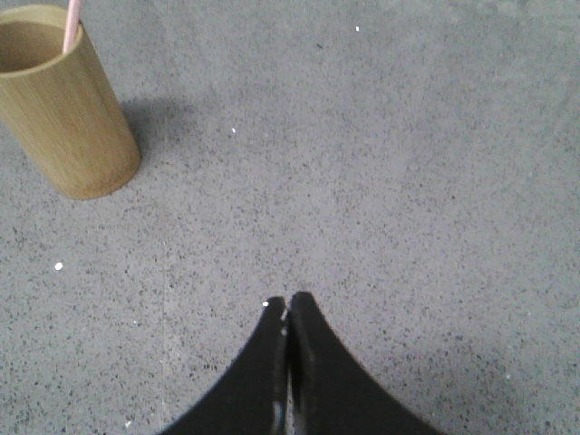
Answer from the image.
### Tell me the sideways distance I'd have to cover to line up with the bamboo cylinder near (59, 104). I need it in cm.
Left: 15.4 cm.

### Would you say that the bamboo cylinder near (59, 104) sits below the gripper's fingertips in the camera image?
Nope.

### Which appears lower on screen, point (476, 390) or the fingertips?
Point (476, 390).

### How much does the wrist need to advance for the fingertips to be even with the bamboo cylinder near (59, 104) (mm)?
About 202 mm.

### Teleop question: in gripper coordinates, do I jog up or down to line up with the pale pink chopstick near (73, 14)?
Up.

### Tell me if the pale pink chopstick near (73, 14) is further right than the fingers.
Nope.

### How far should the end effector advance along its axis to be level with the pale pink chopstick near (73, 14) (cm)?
About 22.1 cm.

